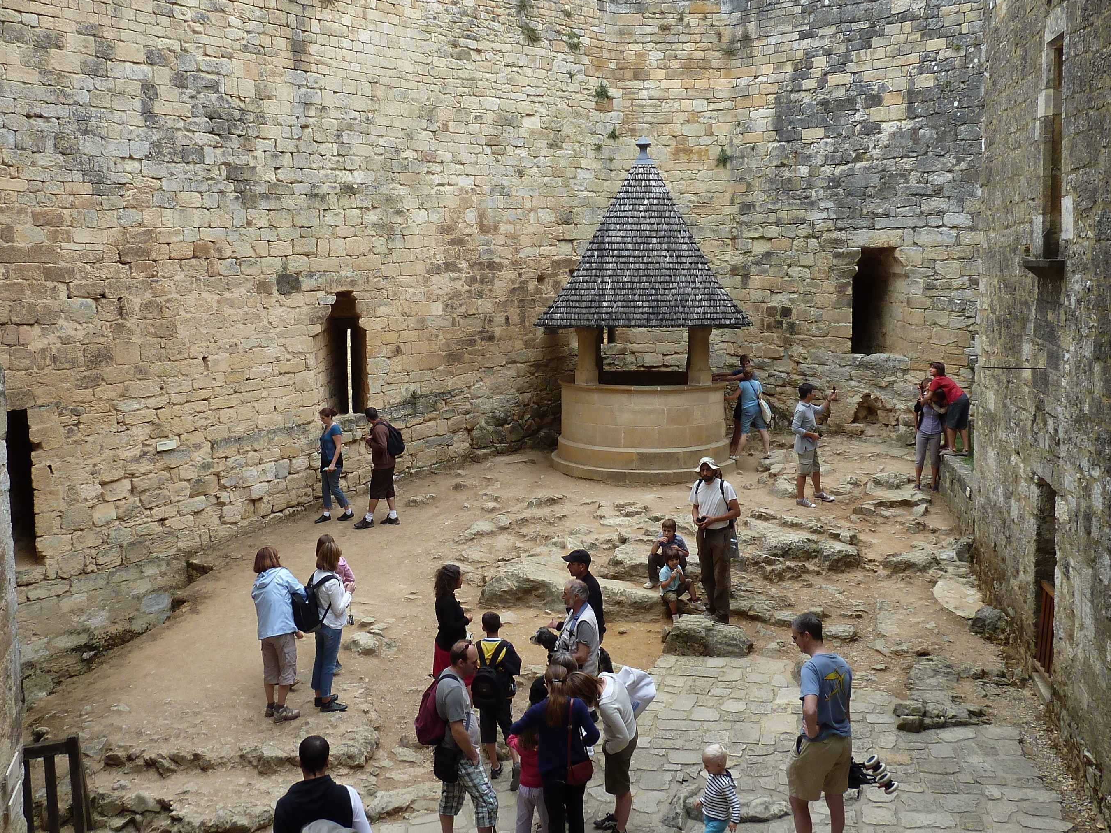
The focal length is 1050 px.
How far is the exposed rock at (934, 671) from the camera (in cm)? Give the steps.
Edge pixels: (908, 674), (956, 674)
Actual span ≈ 35.9 cm
Span in the image = 956 − 908 = 48 px
Depth = focal length × actual span ÷ span in the image = 1050 × 35.9 ÷ 48 = 785.3 cm
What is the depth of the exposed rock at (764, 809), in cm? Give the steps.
Edge pixels: (741, 810), (790, 810)
Actual span ≈ 29.1 cm
Span in the image = 790 − 741 = 49 px
Depth = focal length × actual span ÷ span in the image = 1050 × 29.1 ÷ 49 = 623.6 cm
